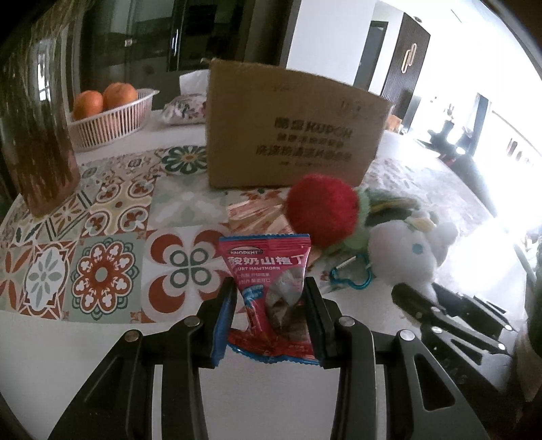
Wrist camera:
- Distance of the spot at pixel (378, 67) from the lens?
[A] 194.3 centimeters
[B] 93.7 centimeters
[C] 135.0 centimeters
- [A]
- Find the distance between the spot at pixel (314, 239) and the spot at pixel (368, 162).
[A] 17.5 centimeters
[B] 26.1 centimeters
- [A]
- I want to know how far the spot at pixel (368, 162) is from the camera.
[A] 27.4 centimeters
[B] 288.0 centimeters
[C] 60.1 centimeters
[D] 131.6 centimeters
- [A]
